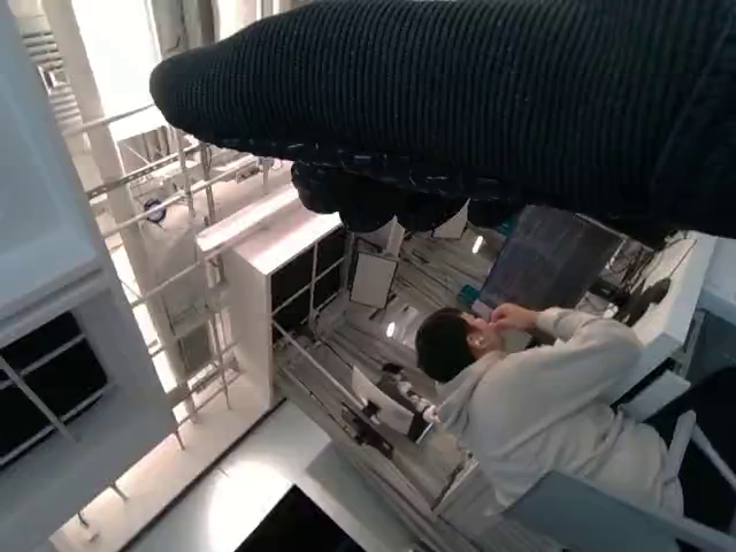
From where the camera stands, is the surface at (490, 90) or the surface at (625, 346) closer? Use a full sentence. Comparing the surface at (490, 90) and the surface at (625, 346), the smaller distance from the camera belongs to the surface at (490, 90).
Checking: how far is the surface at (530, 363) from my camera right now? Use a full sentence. The camera sees the surface at (530, 363) at a depth of 40.0 inches.
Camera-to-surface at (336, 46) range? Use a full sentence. The surface at (336, 46) has a depth from the camera of 2.7 inches.
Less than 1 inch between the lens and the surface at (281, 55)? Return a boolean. False
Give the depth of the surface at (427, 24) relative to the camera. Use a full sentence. The surface at (427, 24) lies at roughly 2.5 inches from the camera.
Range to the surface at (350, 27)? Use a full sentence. The surface at (350, 27) lies at roughly 2.6 inches from the camera.
